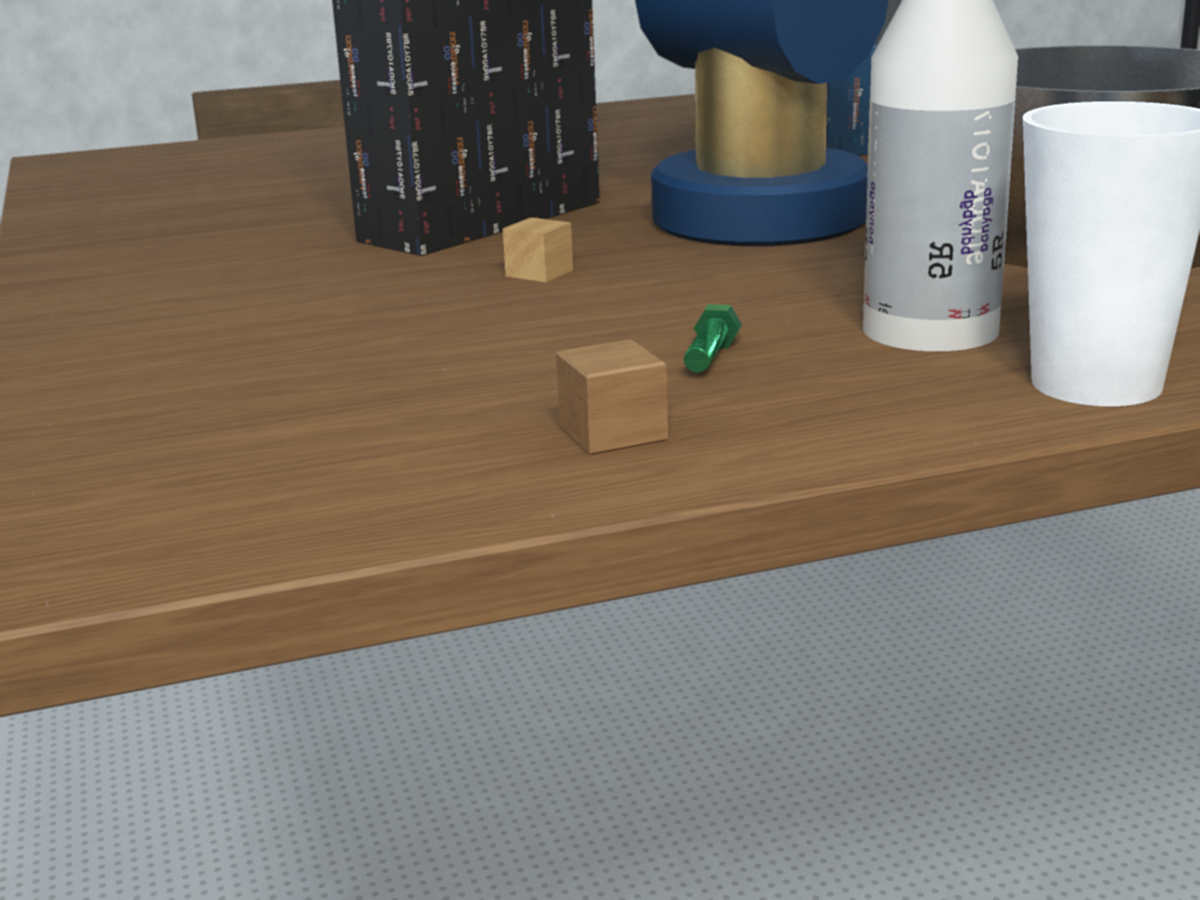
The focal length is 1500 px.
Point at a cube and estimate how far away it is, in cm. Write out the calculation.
Location: (538, 249)
Opposite edges: (504, 251), (571, 248)
Span in pixels = sqrt((571 - 504)**2 + (251 - 248)**2) = 67 px
Actual span ~ 3.7 cm
Depth = focal length * actual span / span in pixels = 1500 * 3.7 / 67 = 82.8 cm
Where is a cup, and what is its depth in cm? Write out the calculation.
Location: (1108, 244)
Opposite edges: (1111, 102), (1111, 405)
Span in pixels = 405 - 102 = 303 px
Actual span ~ 12.9 cm
Depth = focal length * actual span / span in pixels = 1500 * 12.9 / 303 = 63.9 cm
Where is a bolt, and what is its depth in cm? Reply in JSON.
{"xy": [711, 336], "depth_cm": 67.4}
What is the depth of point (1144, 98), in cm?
75.4
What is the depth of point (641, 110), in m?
1.301
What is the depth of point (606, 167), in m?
1.087
